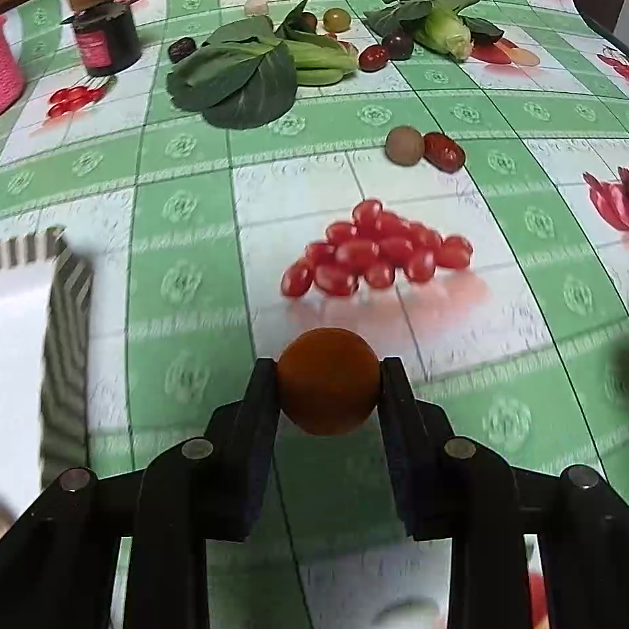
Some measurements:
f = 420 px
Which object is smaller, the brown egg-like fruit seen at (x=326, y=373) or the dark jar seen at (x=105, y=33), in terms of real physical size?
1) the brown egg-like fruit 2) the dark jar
1)
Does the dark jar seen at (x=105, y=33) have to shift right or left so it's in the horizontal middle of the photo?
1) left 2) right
2)
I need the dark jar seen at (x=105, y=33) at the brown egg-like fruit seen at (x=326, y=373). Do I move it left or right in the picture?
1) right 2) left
1)
